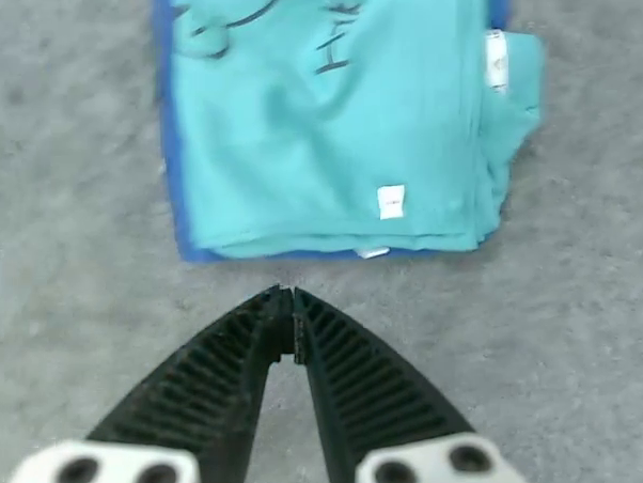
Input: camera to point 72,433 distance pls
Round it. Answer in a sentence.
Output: Point 72,433 is at a depth of 28 cm.
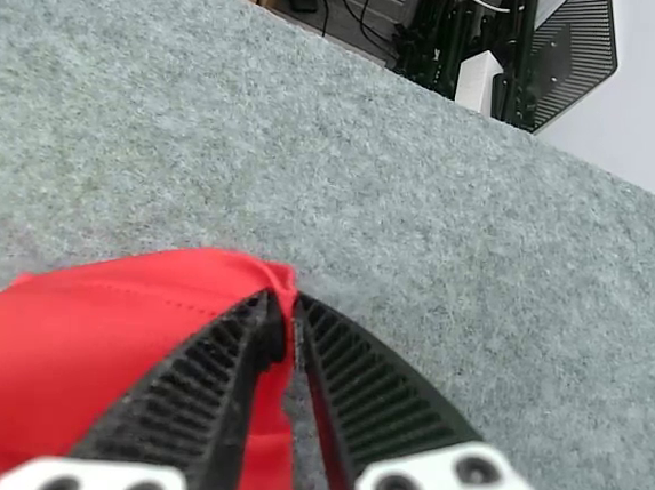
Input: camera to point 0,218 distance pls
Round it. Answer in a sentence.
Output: Point 0,218 is at a depth of 17 cm.
